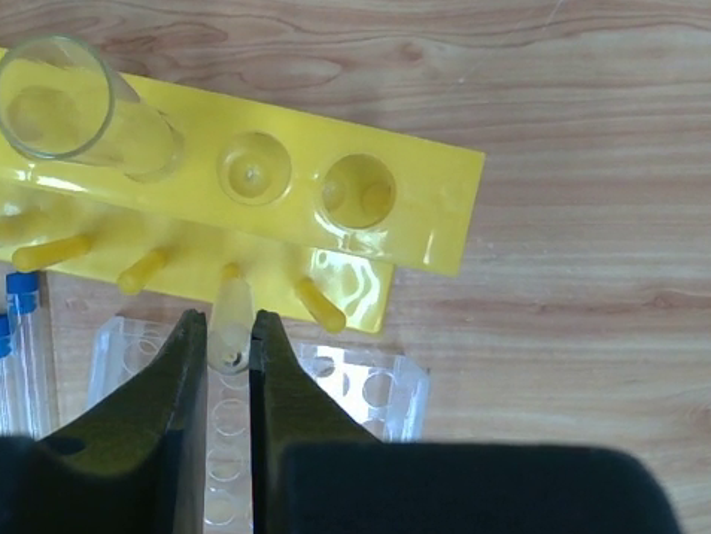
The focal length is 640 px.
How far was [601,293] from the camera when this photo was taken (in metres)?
0.307

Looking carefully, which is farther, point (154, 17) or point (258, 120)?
point (154, 17)

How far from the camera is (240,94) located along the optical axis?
0.884 feet

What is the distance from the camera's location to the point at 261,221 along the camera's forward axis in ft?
0.613

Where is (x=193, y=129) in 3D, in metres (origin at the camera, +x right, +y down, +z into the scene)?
(-0.047, -0.040, 0.180)

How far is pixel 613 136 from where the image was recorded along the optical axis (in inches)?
11.83

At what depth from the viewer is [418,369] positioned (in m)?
0.295

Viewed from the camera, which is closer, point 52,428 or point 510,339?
point 52,428

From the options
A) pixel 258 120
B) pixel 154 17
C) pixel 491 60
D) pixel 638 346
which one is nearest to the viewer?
pixel 258 120

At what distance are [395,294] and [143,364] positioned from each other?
115 millimetres

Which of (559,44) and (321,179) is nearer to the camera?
(321,179)

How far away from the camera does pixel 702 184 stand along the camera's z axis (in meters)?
0.310

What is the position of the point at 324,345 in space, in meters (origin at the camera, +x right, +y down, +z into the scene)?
(-0.015, 0.035, 0.287)

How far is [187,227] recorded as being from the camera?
10.13 inches

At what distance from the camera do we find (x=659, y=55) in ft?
0.985

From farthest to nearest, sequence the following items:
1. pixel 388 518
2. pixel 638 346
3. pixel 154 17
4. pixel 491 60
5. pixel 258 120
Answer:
pixel 638 346, pixel 491 60, pixel 154 17, pixel 258 120, pixel 388 518

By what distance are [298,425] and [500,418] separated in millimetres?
239

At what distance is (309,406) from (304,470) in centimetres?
5.8

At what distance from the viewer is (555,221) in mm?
300

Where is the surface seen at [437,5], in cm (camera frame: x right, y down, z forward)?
(3.5, -11.3, 28.0)

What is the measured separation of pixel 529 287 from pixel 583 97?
87mm

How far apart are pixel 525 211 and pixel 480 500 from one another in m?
0.275

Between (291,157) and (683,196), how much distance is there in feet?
0.673
